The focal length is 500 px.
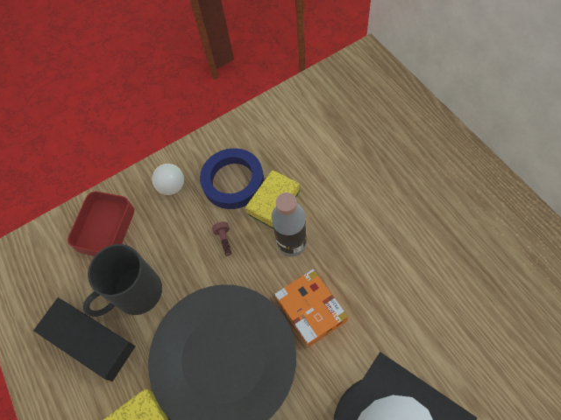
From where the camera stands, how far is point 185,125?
2049mm

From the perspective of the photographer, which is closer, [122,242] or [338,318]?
[338,318]

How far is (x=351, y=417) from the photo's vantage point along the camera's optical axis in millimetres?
516

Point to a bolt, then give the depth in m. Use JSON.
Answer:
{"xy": [222, 233], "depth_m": 0.840}

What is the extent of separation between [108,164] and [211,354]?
1422mm

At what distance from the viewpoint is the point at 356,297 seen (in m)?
0.796

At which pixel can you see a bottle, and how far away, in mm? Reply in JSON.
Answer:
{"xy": [289, 225], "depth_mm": 730}

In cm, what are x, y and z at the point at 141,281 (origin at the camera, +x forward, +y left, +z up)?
(73.3, 20.8, -10.7)

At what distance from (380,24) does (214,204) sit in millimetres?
488

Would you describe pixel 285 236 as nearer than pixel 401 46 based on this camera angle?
Yes

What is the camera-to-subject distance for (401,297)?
0.791m

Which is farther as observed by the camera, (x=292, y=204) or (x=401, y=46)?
(x=401, y=46)

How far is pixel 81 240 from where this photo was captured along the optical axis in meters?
0.873

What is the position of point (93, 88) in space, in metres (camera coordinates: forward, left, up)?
(2.177, 0.837, 0.544)

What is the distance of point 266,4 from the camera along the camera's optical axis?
7.617 feet

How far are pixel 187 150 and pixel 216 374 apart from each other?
16.52 inches

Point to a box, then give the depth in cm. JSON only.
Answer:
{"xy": [311, 307], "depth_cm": 76.5}

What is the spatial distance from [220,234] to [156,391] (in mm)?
268

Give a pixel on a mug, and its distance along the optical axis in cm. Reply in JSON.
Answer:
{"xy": [119, 276], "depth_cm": 82.8}

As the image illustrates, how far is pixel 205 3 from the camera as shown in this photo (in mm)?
1861

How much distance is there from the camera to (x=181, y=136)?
6.650ft
